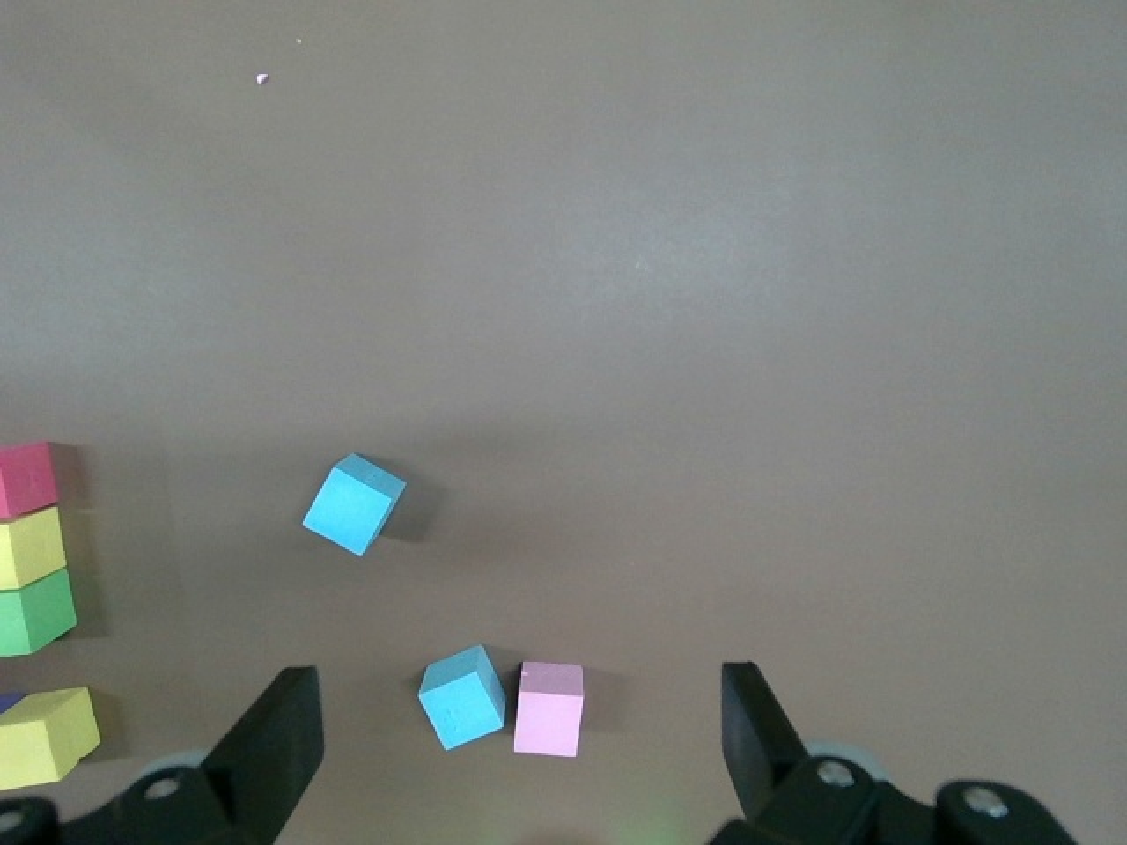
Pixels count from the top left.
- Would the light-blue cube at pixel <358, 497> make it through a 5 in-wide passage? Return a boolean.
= True
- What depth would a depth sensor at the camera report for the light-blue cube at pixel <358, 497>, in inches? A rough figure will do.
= 23
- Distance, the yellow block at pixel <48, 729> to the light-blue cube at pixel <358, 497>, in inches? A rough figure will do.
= 14
